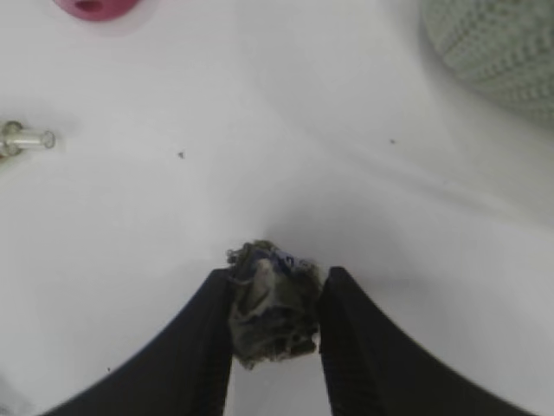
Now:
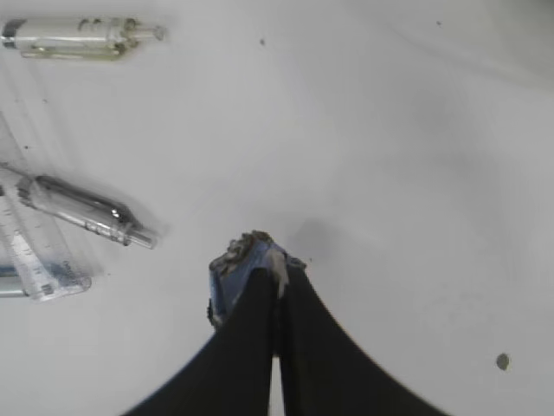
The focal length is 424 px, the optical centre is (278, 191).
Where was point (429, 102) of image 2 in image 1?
[388, 234]
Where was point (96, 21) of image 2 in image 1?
out of view
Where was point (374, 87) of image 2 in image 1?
[319, 214]
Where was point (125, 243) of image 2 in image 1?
out of view
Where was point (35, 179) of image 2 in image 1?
out of view
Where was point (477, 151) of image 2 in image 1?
[453, 299]
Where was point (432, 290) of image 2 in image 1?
out of view
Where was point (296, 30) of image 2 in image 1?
[223, 143]
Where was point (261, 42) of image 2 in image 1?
[179, 154]
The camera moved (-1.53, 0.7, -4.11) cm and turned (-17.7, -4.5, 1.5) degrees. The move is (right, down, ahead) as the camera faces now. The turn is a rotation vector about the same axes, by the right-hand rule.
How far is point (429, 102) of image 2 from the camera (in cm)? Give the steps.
In image 1: (388, 234)
Lens distortion: small
Without the rotation = (388, 234) rotated by (17.7, 4.5, -1.5) degrees = (426, 97)
Parallax in y = 97 - 102 = -5 px, too small to triangulate
Depth ≈ 16.8 cm
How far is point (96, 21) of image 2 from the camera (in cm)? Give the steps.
In image 1: out of view, so can't triangulate
Depth ≈ 16.7 cm
